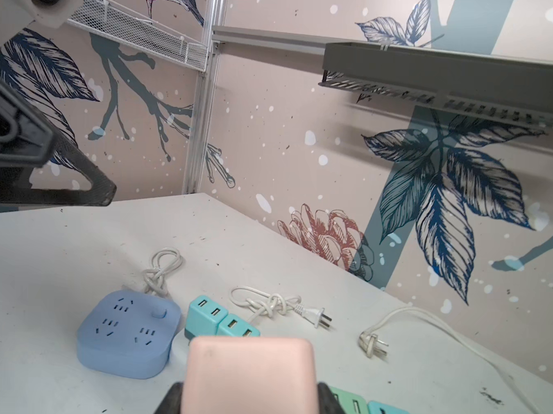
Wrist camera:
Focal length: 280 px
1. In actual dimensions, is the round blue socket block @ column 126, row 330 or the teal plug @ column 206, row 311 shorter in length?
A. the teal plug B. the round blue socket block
A
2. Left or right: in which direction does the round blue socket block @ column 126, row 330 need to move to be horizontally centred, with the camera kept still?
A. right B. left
A
